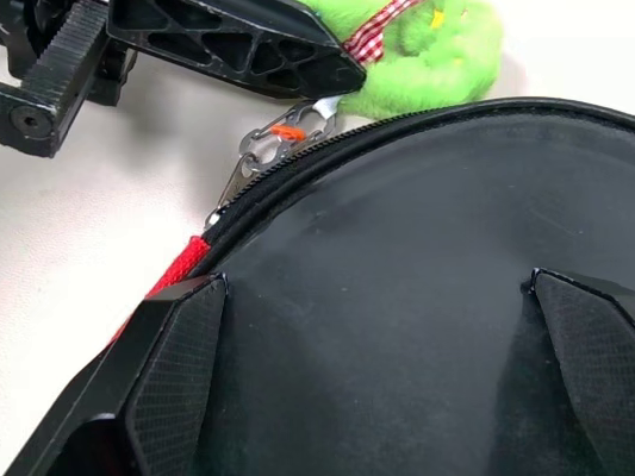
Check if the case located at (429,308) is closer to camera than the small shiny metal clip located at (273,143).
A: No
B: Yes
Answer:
B: Yes
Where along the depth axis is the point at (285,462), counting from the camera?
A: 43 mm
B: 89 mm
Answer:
B: 89 mm
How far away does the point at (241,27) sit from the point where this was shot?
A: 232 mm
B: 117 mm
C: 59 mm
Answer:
B: 117 mm
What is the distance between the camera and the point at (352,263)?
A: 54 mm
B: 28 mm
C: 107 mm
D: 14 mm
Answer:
C: 107 mm
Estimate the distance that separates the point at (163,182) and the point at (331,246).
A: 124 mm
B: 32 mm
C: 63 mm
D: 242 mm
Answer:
C: 63 mm
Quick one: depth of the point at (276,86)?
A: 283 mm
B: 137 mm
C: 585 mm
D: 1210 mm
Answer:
B: 137 mm
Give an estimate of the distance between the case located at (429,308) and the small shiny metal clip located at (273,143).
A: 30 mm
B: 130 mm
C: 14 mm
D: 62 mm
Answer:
D: 62 mm
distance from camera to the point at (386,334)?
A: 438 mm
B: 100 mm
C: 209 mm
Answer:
B: 100 mm
